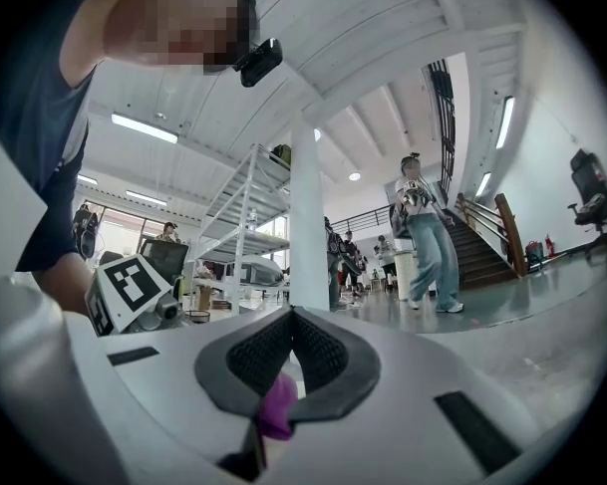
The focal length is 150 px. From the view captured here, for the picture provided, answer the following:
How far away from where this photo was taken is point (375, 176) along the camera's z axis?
6547mm

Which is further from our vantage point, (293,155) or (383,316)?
(293,155)

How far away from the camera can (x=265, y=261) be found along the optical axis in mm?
1163

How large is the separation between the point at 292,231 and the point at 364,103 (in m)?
5.715

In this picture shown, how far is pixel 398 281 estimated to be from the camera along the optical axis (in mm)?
2127

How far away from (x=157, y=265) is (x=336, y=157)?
687.4 cm

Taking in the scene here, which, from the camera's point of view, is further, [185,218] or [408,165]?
[185,218]

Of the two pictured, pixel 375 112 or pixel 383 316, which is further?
pixel 375 112

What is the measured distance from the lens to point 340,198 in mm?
7686

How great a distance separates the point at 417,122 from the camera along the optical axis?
415.7 cm

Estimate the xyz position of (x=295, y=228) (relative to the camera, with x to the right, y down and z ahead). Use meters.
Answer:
(-0.068, -0.119, 1.283)

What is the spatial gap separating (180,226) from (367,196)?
8079 millimetres

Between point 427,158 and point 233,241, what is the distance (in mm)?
7914

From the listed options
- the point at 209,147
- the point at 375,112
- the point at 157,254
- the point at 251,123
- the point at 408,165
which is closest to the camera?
the point at 157,254

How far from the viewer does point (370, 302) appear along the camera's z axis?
88.06 inches

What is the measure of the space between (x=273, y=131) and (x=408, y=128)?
6.069 metres

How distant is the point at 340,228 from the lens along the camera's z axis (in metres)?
7.423

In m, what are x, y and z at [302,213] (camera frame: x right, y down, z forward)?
(-0.008, -0.250, 1.288)

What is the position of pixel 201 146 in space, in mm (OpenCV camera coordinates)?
(-1800, -1689, 2063)

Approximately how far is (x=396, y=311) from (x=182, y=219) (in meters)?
6.474

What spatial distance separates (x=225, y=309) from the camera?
2330 mm

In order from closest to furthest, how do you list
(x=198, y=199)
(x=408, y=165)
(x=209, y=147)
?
(x=408, y=165) < (x=209, y=147) < (x=198, y=199)

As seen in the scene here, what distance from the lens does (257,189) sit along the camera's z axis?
127.7 centimetres
